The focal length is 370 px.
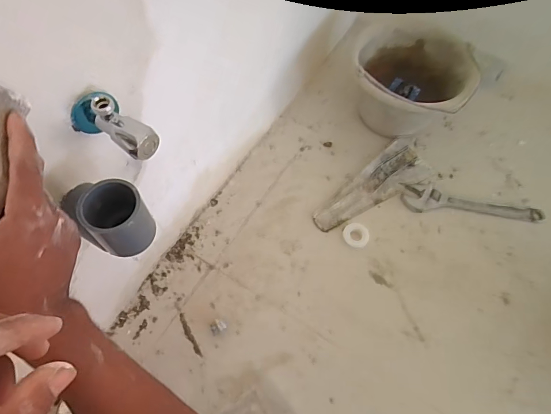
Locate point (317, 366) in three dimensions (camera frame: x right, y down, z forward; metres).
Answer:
(0.072, 0.274, 0.637)

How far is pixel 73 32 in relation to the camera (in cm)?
33.0

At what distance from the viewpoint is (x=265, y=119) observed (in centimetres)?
81.4

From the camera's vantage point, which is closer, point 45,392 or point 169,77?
point 45,392

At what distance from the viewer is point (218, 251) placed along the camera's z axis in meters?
0.73

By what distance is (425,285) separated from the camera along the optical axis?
2.296 feet

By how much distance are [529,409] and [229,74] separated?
74.4 cm

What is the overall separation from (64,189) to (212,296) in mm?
362

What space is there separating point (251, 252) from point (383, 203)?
294 mm

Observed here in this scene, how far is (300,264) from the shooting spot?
2.343ft

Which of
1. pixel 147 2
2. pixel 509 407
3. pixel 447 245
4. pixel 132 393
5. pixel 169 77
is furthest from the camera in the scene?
pixel 447 245

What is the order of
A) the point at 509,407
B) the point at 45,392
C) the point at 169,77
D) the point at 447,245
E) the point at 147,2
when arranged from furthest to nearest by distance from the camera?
the point at 447,245
the point at 509,407
the point at 169,77
the point at 147,2
the point at 45,392

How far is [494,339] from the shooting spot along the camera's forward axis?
2.154ft

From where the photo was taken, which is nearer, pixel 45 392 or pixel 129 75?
pixel 45 392

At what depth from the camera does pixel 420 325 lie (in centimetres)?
67.2

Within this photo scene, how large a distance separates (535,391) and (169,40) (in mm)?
783

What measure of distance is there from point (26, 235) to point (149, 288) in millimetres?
450

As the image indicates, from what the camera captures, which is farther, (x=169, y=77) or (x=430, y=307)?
(x=430, y=307)

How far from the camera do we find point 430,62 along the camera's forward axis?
0.81 m

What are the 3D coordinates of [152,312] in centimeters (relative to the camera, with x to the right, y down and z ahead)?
(-22.3, 19.1, 66.9)

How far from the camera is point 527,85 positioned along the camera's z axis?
0.88 m

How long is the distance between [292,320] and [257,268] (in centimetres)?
11.7

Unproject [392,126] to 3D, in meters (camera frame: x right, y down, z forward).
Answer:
(0.255, -0.174, 0.805)
